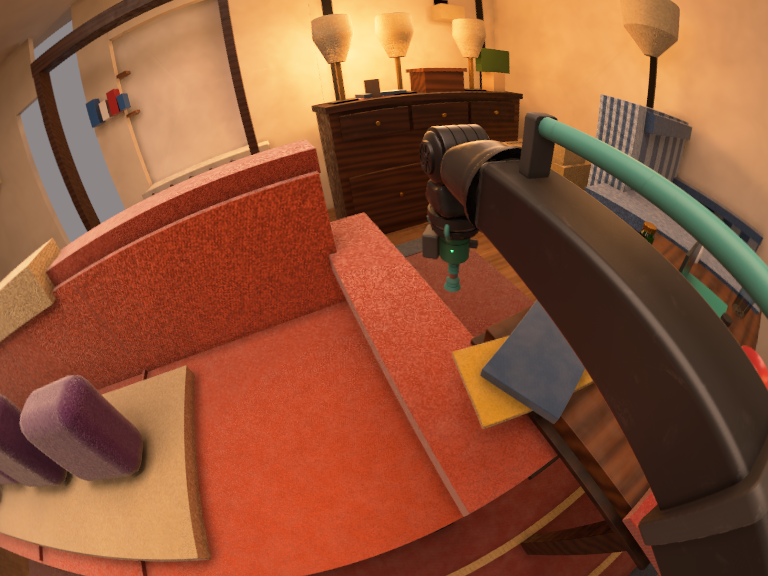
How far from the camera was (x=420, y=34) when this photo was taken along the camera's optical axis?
2.074 meters

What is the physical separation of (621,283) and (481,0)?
367.9 cm

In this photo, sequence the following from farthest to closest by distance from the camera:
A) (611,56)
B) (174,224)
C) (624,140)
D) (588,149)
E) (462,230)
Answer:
(611,56) → (624,140) → (174,224) → (462,230) → (588,149)

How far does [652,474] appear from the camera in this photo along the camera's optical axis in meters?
0.078

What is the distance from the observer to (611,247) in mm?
120

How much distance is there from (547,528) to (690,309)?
119.1cm

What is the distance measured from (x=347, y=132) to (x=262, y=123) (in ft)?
3.234

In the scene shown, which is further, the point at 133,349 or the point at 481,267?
the point at 481,267

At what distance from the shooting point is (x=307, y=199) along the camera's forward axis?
820 millimetres

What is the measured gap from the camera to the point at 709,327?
0.075 meters

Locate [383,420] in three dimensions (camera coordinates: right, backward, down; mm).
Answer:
(-1, -736, 356)

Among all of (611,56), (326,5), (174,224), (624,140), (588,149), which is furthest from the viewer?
(326,5)

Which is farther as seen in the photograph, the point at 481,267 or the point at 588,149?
the point at 481,267

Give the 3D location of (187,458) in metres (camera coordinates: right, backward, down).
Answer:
(-0.558, -0.605, 0.484)

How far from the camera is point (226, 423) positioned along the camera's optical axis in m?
0.745

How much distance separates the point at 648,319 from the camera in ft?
0.290

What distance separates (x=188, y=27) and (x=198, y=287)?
2.500 meters

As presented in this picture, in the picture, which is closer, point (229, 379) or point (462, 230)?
point (462, 230)

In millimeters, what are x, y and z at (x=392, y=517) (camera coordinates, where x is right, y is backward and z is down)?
(20, -534, 529)

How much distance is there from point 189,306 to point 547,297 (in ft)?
3.352

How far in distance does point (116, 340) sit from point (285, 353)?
2.266ft

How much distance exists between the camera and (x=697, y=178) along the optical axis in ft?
3.684

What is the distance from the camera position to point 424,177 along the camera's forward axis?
2.167 m
